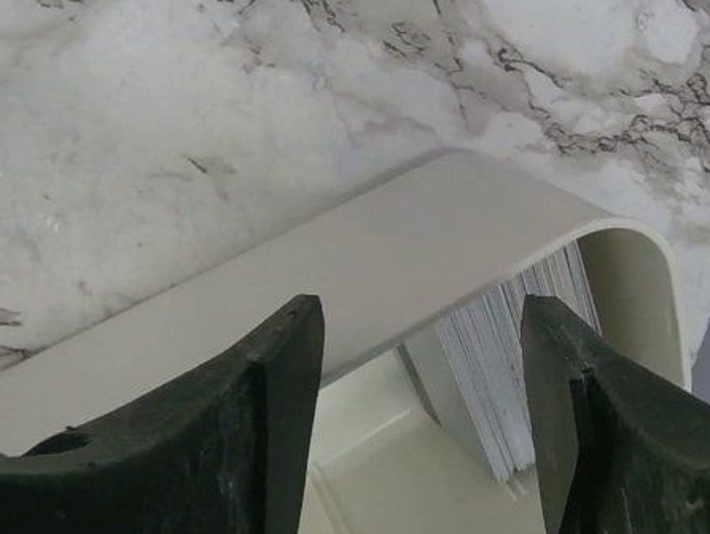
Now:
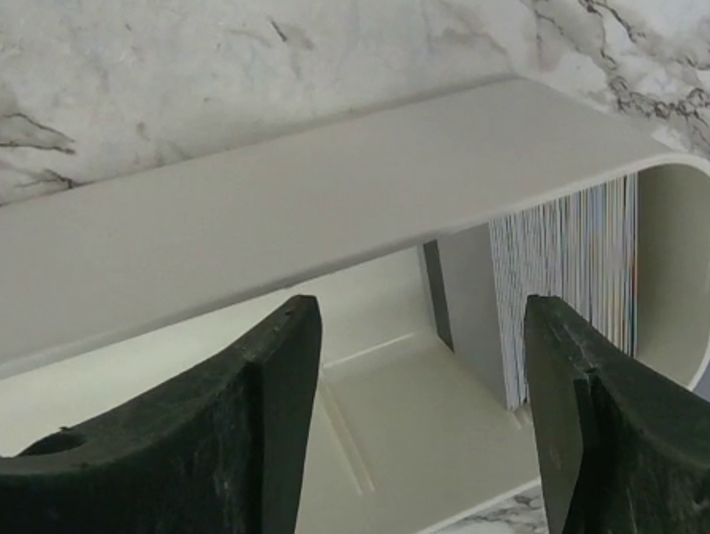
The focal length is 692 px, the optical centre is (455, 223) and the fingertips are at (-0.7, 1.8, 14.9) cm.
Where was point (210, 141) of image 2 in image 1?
[154, 282]
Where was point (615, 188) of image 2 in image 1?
[556, 261]
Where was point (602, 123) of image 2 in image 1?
[535, 190]
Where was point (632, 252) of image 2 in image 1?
[591, 313]
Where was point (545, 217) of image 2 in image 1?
[491, 305]
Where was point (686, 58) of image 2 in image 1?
[619, 89]
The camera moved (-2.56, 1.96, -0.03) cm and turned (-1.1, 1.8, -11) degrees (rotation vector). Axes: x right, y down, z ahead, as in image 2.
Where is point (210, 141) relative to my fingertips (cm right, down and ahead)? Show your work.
Match in image 1: (154, 282)
Lens distortion: small
Without the rotation = (154, 282) rotated by (1.1, -1.8, 11) degrees = (124, 208)
Parallax in x = 124 - 210 = -86 px
Pixels from centre = 124 - 455 = -331 px
Depth = (focal length · move right - pixels from centre · move ahead) / parallax = (692 · (-2.56) - (-331) · (-0.03)) / (-86) = (-1771.52 - 9.93) / (-86) = -1781.45 / (-86) = 20.7 cm
Right of the camera = (x - centre x) · depth / focal length = (210 - 455) · 20.7 / 692 = -7.3 cm
Down from the camera = (y - centre y) · depth / focal length = (141 - 223) · 20.7 / 692 = -2.5 cm
Offset = (right, down, depth) - fingertips = (-7.3, -2.5, 20.7) - (-0.7, 1.8, 14.9) = (-6.6, -4.3, 5.8) cm
Between the fingers? no
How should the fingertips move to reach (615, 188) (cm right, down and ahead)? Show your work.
Match in image 1: (556, 261)
Lens distortion: small
Without the rotation = (556, 261) rotated by (1.1, -1.8, 11) degrees = (526, 264)
Parallax in x = 526 - 615 = -89 px
Pixels from centre = 526 - 455 = 71 px
Depth = (focal length · move right - pixels from centre · move ahead) / parallax = (692 · (-2.56) - 71 · (-0.03)) / (-89) = (-1771.52 - (-2.13)) / (-89) = -1769.39 / (-89) = 19.9 cm
Right of the camera = (x - centre x) · depth / focal length = (615 - 455) · 19.9 / 692 = 4.6 cm
Down from the camera = (y - centre y) · depth / focal length = (188 - 223) · 19.9 / 692 = -1.0 cm
Offset = (right, down, depth) - fingertips = (4.6, -1.0, 19.9) - (-0.7, 1.8, 14.9) = (5.3, -2.8, 5.0) cm
Between the fingers? no
